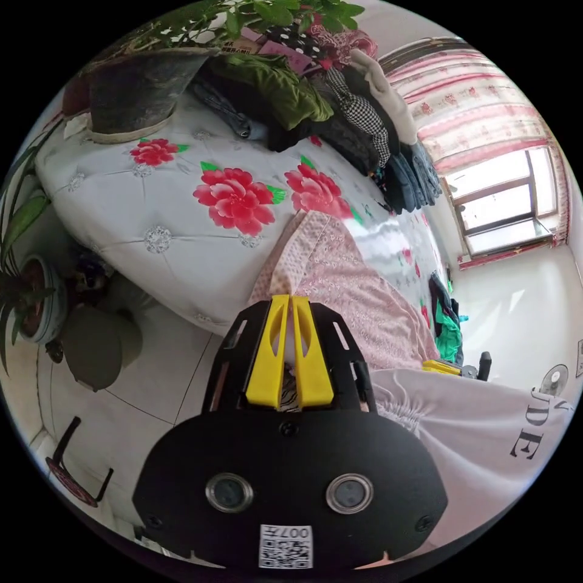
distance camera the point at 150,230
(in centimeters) 14.7 centimeters.
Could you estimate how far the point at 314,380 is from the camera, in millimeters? Somewhere near 68 millimeters.
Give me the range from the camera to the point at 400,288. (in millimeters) The depth is 518 millimeters.
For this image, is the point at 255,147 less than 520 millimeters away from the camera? yes
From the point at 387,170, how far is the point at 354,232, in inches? Roughly 18.2 inches in a straight line.
